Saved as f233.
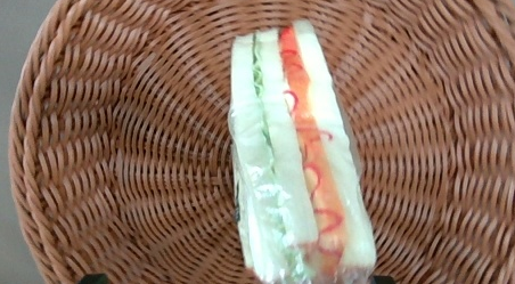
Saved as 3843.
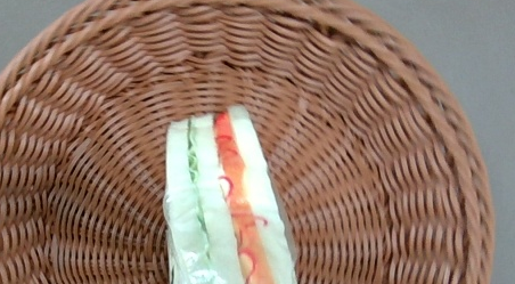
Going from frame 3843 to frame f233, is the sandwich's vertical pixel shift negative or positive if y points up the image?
positive
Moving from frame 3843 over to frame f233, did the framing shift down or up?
down
